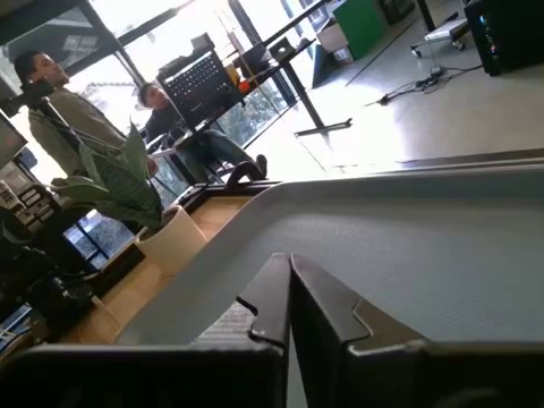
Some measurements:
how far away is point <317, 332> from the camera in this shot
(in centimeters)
7.4 centimeters
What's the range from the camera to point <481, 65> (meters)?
2.773 meters
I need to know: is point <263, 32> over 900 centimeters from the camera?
No
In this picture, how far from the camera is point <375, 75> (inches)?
151.5 inches
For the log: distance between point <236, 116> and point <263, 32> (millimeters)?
1243 millimeters
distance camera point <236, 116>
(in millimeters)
3576 millimeters
